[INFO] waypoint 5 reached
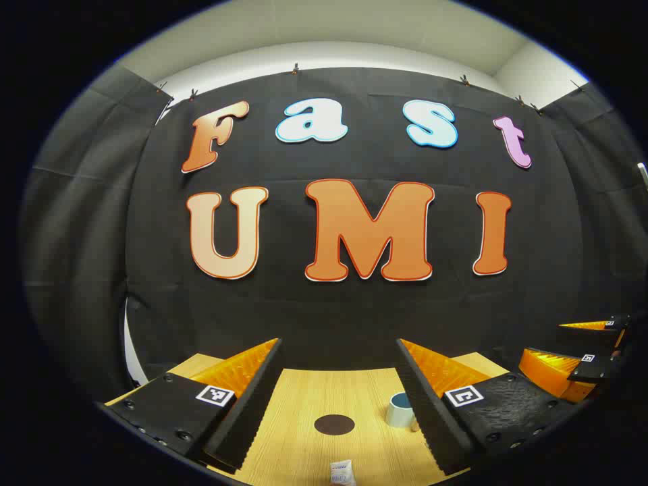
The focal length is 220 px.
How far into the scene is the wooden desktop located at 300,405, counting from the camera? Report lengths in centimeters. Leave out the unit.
43.4

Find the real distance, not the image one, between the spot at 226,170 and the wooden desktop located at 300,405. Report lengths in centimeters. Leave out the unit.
89.7

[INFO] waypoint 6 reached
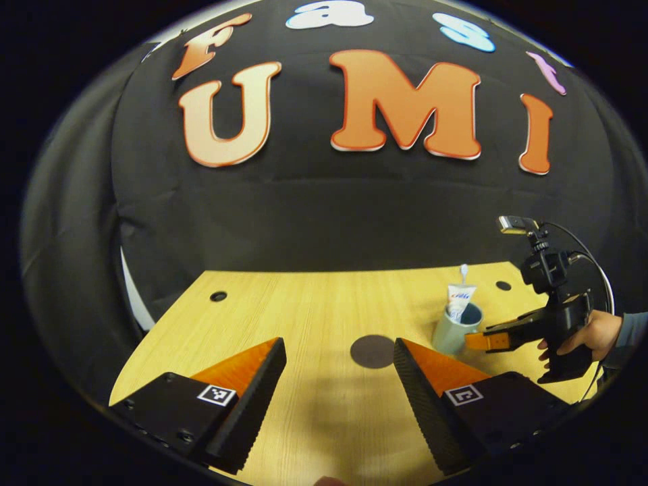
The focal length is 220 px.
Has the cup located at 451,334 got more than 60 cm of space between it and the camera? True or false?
false

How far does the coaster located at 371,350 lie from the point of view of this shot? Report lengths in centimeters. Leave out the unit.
30.1

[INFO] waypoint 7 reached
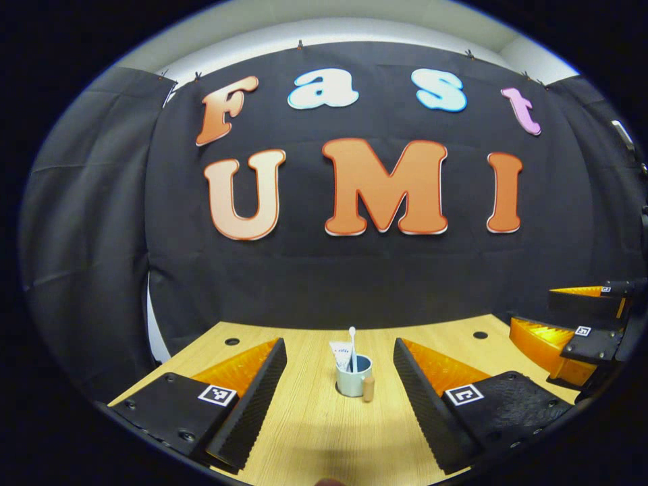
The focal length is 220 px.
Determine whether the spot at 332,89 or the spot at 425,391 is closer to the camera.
spot at 425,391

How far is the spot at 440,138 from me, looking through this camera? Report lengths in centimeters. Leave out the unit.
35.6

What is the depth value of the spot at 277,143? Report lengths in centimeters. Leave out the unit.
39.9

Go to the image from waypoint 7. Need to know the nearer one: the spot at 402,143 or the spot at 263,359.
spot at 263,359

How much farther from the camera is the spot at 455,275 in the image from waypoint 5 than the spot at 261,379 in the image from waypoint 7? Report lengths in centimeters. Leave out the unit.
49.5

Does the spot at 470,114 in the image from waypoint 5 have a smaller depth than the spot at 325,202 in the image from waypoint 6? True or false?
false

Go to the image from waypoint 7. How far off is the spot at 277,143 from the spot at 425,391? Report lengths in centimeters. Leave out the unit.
47.8

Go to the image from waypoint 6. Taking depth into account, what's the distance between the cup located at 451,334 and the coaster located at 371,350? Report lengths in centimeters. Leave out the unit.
12.9

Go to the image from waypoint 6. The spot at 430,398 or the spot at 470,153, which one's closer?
spot at 430,398

